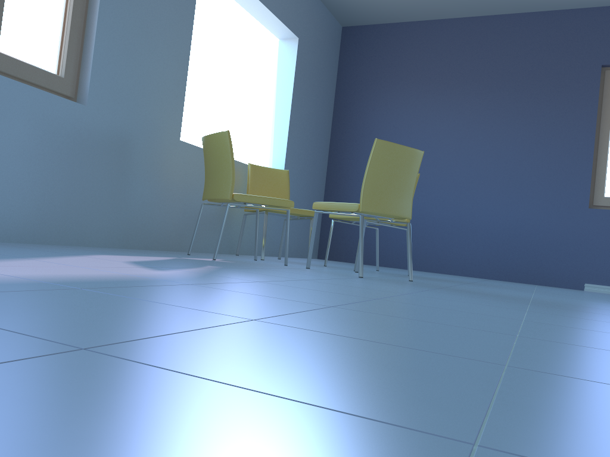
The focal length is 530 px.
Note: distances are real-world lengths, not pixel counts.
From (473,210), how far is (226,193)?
291 cm

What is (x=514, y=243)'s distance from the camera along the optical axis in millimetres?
4793

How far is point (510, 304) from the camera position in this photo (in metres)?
1.86

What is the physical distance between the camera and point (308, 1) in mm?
4862

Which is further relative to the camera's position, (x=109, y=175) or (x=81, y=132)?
(x=109, y=175)

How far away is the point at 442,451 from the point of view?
1.19ft

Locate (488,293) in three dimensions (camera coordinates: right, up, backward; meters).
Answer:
(0.86, -0.30, -2.49)

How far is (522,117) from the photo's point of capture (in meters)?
4.85

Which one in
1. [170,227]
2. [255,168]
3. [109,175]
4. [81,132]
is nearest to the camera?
[81,132]

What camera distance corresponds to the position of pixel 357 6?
5.14 meters

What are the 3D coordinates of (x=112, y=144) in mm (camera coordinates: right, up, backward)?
(-1039, 453, -2857)

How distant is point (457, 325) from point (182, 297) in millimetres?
561

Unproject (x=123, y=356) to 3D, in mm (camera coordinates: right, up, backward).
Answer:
(-183, -129, -532)

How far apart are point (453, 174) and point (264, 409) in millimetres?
4918

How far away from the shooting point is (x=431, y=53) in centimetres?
524

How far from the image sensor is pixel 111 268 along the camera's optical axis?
1570mm

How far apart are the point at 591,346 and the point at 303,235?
14.0ft

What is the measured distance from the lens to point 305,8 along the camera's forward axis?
15.8 ft

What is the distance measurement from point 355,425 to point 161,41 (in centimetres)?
314

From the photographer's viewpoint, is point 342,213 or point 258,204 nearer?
point 342,213

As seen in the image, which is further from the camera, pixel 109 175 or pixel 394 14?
pixel 394 14

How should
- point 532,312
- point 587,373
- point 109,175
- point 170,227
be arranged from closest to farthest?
point 587,373
point 532,312
point 109,175
point 170,227

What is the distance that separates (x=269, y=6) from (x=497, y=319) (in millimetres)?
3632
